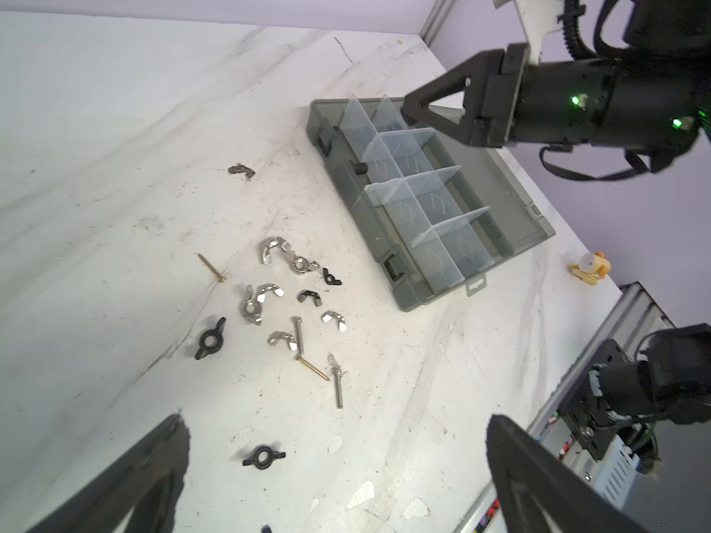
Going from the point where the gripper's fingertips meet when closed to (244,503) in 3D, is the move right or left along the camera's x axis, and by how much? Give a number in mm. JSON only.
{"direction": "left", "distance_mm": 85}

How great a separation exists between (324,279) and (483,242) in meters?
0.243

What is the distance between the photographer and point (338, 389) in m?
0.306

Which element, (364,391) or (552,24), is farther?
(364,391)

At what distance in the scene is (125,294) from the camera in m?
0.265

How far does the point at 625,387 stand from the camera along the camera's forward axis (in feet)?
1.356

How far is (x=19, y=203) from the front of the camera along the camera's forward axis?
260mm

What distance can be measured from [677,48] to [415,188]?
277 mm

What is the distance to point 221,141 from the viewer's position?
377mm

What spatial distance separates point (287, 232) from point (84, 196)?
203 mm

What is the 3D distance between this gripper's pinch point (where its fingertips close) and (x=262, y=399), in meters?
0.209

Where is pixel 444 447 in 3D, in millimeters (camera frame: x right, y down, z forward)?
(94, 181, 329)

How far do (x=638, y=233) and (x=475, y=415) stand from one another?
1.768 feet

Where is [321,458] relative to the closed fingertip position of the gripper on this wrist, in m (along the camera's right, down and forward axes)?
(-0.026, 0.115, 0.182)

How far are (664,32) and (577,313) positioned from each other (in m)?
0.434

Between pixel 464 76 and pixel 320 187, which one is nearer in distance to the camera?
pixel 464 76

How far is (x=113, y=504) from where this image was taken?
0.205 ft

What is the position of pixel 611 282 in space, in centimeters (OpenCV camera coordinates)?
(49.7, 2.8, 61.1)

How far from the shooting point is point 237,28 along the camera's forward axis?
480mm

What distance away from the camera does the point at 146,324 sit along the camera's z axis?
0.262 meters

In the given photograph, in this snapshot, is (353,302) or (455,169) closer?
(353,302)

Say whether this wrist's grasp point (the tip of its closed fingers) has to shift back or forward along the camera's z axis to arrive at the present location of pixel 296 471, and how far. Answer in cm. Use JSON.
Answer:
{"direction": "forward", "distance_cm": 16.9}

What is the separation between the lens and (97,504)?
60 millimetres

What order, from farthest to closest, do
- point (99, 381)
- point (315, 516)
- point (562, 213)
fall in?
1. point (562, 213)
2. point (315, 516)
3. point (99, 381)

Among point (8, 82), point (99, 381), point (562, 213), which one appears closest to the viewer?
point (99, 381)

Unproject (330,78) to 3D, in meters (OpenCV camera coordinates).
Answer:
(-0.046, -0.309, 0.524)

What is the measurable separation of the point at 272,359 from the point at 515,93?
0.294 metres
